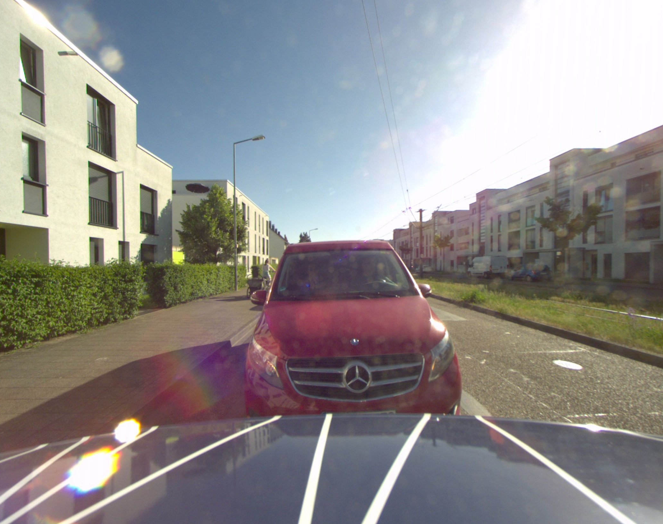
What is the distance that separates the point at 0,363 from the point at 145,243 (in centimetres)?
1038

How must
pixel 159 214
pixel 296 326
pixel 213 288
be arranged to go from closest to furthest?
pixel 296 326 → pixel 213 288 → pixel 159 214

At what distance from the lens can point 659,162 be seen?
887 inches

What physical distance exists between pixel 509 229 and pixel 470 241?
13.2 metres

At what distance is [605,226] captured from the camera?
2680 centimetres

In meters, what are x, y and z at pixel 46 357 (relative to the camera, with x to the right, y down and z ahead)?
(-4.92, 1.65, 4.92)

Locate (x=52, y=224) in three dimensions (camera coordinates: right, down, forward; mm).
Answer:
(-9045, -1193, 9377)

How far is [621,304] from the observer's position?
10849 mm

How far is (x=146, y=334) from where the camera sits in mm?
6630

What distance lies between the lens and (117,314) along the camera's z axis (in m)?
7.19

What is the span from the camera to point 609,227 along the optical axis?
26.4m

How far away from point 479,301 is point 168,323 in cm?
955

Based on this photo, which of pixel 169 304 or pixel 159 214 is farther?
pixel 159 214

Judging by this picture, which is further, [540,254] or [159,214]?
[540,254]

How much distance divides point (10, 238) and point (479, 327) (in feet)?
46.4

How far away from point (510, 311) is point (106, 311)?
34.3 ft

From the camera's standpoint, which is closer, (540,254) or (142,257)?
(142,257)

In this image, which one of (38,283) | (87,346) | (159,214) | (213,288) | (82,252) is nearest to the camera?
(38,283)

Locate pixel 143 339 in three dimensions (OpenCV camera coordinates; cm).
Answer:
(-405, 167, 619)

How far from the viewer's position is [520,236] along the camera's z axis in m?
40.1

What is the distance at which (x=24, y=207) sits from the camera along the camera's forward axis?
8567 mm

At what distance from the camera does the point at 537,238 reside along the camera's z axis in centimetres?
3512

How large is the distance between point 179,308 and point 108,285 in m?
4.06
